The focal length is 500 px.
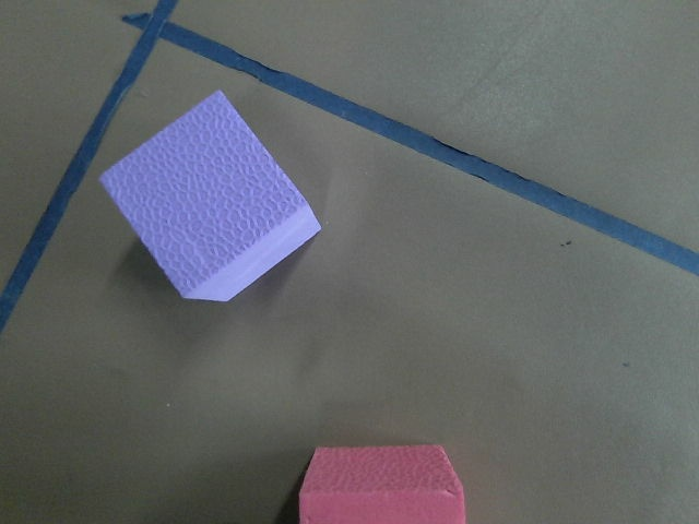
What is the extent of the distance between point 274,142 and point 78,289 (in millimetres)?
125

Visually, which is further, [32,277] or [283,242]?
[32,277]

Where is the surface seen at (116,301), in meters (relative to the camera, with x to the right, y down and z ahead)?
(-0.118, 0.021, 0.255)

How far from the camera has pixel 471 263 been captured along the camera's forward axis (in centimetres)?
25.0

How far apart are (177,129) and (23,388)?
6.26 inches

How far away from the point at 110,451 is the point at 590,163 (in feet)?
0.910

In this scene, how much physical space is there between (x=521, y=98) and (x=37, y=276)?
0.263 m

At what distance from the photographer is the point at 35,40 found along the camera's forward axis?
0.270m

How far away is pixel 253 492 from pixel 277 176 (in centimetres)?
15.4

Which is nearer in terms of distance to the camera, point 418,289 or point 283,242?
point 283,242

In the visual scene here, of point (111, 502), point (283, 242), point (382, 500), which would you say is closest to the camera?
point (382, 500)

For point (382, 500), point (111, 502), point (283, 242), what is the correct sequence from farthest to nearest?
point (111, 502) → point (283, 242) → point (382, 500)

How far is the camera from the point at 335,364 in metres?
0.248

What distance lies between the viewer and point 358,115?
25.9 centimetres

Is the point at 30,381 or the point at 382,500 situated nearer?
the point at 382,500

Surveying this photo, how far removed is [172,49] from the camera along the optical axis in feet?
0.875

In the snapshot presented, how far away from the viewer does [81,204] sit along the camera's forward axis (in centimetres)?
26.0

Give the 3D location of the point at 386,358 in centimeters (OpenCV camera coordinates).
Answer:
(1.7, 4.8, 24.8)

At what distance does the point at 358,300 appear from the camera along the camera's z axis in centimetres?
25.1

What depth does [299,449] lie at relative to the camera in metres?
0.245

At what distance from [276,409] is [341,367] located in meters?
0.038

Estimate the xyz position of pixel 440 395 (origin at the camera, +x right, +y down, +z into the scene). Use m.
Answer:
(0.044, 0.066, 0.245)

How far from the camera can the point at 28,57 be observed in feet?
0.883
